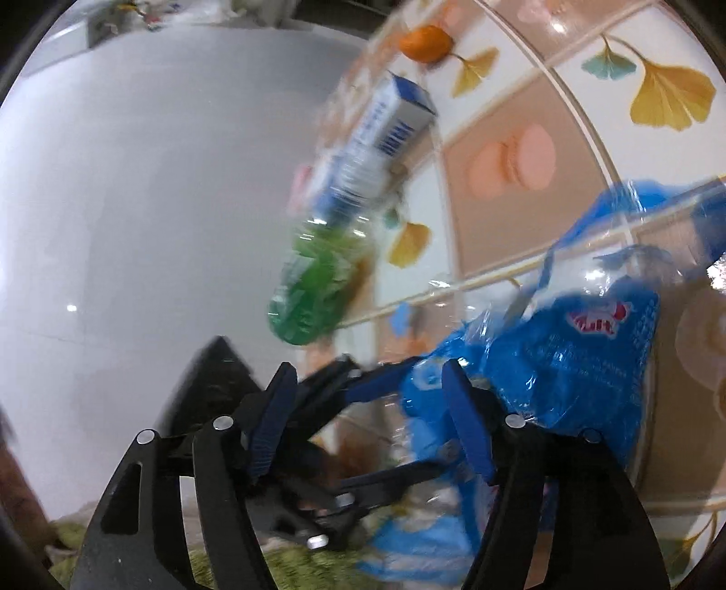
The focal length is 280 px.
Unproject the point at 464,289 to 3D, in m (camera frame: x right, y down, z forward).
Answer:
(0.047, -0.005, 0.135)

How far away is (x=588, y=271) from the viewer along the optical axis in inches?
2.97

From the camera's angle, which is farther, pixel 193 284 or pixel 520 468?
pixel 193 284

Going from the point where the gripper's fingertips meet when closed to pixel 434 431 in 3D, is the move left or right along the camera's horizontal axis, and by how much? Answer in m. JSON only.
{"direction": "right", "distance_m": 0.032}

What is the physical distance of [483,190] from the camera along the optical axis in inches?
4.96

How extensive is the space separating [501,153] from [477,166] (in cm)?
1.8

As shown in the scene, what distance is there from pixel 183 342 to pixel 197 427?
35.1cm

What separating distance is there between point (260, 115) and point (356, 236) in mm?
534

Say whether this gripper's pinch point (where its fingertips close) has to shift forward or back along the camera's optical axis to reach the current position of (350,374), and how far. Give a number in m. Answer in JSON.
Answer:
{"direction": "forward", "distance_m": 0.052}

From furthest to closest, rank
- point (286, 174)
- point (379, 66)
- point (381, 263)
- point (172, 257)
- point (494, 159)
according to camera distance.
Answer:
point (286, 174) > point (172, 257) > point (379, 66) > point (381, 263) > point (494, 159)

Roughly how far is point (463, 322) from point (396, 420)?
8.9cm

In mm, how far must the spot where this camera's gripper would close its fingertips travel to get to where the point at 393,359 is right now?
63

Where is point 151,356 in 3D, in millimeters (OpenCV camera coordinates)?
(-380, 100, 366)

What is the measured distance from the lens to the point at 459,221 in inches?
5.61

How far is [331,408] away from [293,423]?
0.030 metres

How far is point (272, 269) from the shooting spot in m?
0.498

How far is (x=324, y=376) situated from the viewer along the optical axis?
7.66 inches

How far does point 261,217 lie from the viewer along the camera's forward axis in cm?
50.4

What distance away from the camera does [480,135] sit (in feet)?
0.418

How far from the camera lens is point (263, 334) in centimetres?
47.0

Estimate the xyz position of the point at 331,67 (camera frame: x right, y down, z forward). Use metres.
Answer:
(-0.129, -0.744, 0.669)

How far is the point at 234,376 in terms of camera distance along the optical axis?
0.584ft

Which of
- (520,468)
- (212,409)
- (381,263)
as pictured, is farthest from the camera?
(381,263)

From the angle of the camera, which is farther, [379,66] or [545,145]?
[379,66]

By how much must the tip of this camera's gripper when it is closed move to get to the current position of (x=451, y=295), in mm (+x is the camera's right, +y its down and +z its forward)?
(41, -38, 15)

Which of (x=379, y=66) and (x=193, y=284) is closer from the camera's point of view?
(x=379, y=66)

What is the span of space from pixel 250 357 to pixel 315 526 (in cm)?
39.3
